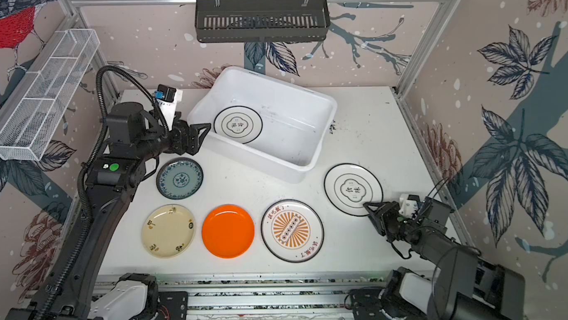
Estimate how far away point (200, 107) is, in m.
0.990
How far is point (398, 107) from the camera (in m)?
1.188
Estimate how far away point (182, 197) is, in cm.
93.4
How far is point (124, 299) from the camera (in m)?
0.567
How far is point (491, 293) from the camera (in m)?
0.458
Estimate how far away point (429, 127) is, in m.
1.087
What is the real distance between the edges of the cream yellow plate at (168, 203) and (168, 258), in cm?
15.2
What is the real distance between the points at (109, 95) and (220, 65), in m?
0.487
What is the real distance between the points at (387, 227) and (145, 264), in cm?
66.5
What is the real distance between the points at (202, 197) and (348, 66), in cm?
75.8
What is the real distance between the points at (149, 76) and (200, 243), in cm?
69.7
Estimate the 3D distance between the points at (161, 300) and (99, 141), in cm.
46.6
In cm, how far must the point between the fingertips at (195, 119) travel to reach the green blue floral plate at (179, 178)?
32.6
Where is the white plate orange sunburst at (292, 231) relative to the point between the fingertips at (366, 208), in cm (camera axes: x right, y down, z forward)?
-22.8, 5.4, -3.4
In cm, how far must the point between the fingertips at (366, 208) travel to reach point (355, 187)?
7.4
